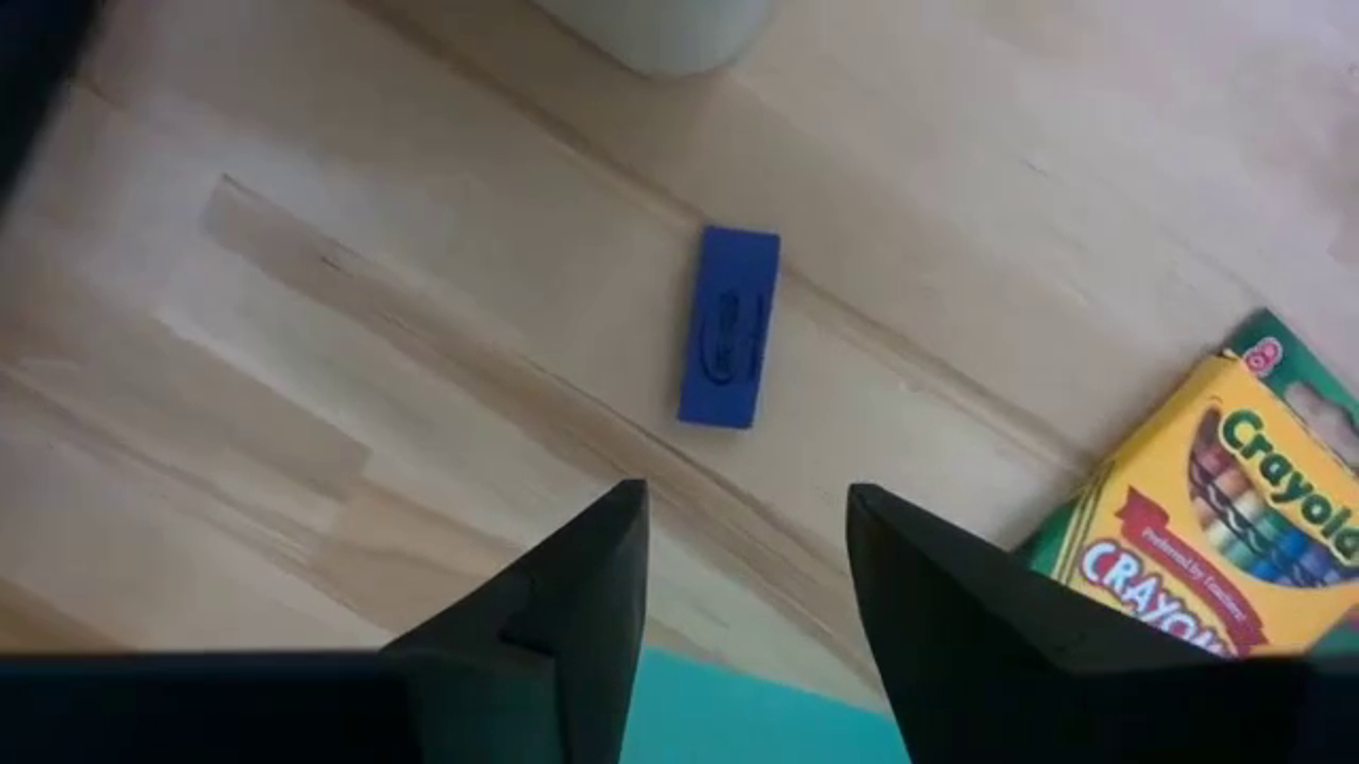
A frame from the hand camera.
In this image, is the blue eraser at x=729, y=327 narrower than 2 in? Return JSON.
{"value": true}
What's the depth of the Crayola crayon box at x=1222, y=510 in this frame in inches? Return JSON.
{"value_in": 6.9}
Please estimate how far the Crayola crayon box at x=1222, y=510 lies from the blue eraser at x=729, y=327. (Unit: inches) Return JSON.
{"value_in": 5.3}
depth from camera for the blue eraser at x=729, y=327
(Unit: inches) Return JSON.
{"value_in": 7.0}
